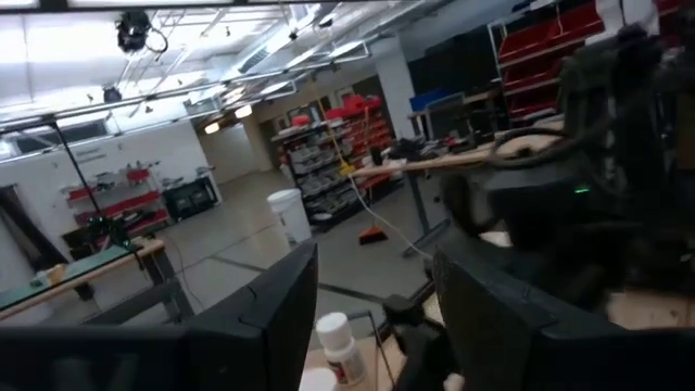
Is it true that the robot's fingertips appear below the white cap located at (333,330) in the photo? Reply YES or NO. NO
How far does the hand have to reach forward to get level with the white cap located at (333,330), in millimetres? approximately 178 millimetres
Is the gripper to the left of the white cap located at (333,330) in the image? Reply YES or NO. NO
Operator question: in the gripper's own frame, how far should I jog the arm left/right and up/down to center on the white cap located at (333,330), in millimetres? 26 millimetres to the left; 180 millimetres down
